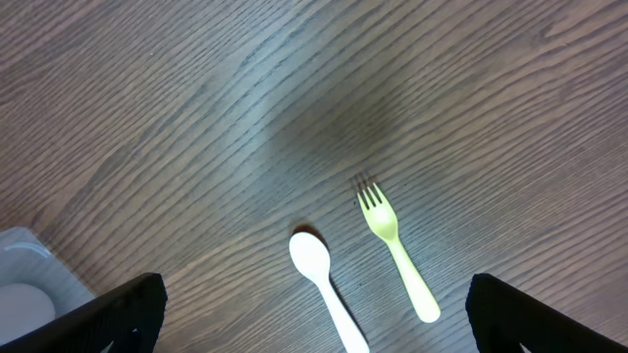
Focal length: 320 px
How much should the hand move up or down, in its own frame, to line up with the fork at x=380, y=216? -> down by 3.1 inches
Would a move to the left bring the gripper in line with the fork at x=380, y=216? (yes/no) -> no
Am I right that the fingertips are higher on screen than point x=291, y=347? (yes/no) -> yes
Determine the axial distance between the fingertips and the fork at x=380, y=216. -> 6.6 inches
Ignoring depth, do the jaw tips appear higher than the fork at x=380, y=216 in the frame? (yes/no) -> no
